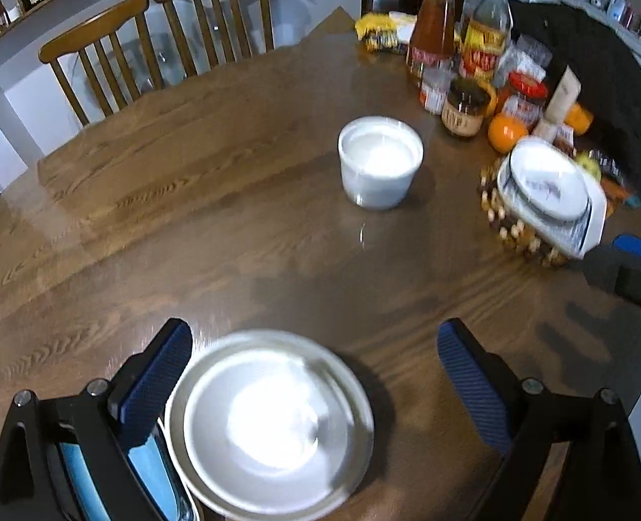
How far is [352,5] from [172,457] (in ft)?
5.388

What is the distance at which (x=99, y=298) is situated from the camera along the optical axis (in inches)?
10.56

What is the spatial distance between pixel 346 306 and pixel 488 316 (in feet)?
0.439

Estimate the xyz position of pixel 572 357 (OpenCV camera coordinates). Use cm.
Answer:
(25.4, 10.5, 22.5)

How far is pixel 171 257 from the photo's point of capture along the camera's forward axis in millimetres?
290

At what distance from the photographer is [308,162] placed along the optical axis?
0.343 m

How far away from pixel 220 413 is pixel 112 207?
28.8 cm

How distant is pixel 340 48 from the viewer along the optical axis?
0.484 metres

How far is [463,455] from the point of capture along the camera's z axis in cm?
19.9

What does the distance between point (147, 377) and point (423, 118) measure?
42.8 cm

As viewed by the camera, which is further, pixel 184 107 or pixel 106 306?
pixel 184 107

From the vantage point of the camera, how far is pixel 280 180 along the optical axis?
33.0 cm

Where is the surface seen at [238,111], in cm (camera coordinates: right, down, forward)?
(-11.8, -21.1, 39.3)

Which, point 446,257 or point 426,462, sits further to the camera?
point 446,257

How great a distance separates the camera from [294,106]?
0.395 m

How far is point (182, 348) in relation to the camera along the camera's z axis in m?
0.100

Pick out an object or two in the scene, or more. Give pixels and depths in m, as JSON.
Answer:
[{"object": "white bowl", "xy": [380, 163], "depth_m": 0.297}]

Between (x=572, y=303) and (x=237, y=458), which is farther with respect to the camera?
(x=572, y=303)
